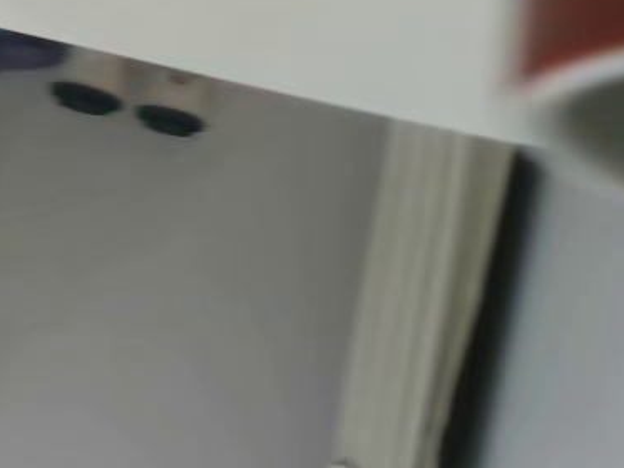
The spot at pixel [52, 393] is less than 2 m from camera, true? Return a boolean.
true
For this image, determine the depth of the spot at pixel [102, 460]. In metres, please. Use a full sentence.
From the lens, the spot at pixel [102, 460] is about 1.46 m away.
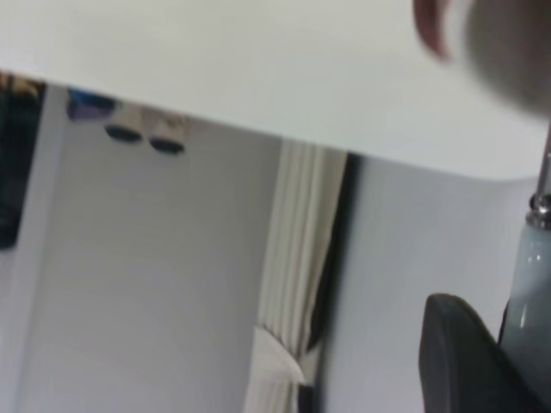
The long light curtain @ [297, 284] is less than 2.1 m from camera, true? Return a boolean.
true
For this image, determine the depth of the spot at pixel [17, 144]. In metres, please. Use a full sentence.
From the lens, the spot at pixel [17, 144] is about 2.14 m away.
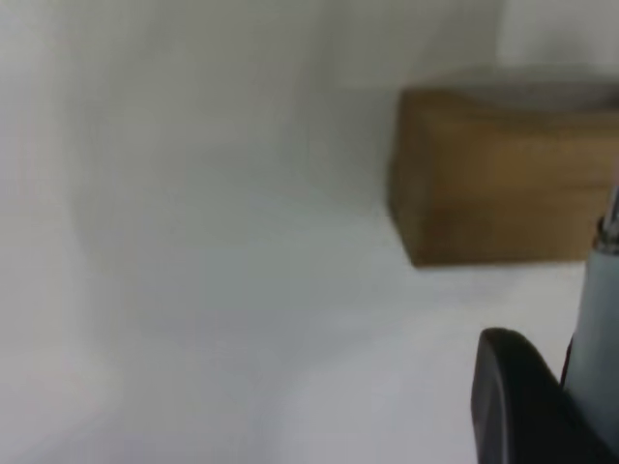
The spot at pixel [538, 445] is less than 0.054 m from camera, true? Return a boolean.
false
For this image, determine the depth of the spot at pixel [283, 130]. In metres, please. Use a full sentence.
From the lens, the spot at pixel [283, 130] is about 0.14 m away.
